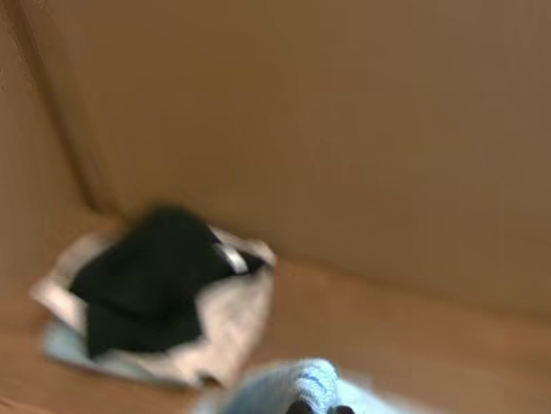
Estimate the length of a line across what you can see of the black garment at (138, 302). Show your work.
Real size ≈ 22.3 cm
Endpoints: (87, 345), (217, 239)
Size in the image = √((217 − 87)² + (345 − 239)²) = 168 px
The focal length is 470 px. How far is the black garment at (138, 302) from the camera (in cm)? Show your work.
Depth = focal length × real size ÷ size in the image = 470 × 22.3 ÷ 168 = 62.4 cm
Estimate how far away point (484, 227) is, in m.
0.708
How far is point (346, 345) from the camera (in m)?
0.763
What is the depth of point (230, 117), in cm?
65.2
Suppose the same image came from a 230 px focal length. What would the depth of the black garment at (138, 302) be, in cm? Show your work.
Depth = focal length × real size ÷ size in the image = 230 × 22.3 ÷ 168 = 30.5 cm
